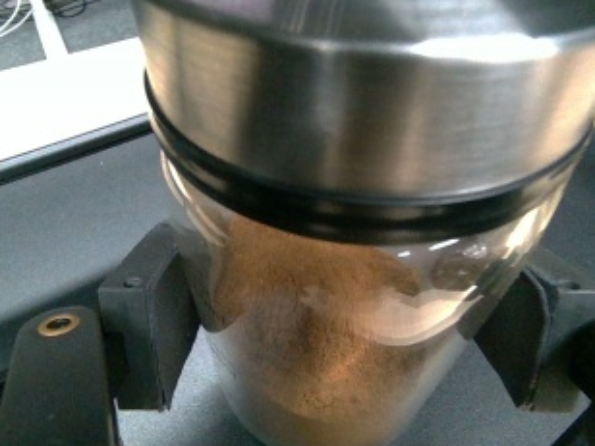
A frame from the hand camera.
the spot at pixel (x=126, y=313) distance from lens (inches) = 2.9
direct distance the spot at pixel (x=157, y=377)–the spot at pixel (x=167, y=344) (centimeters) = 0.6
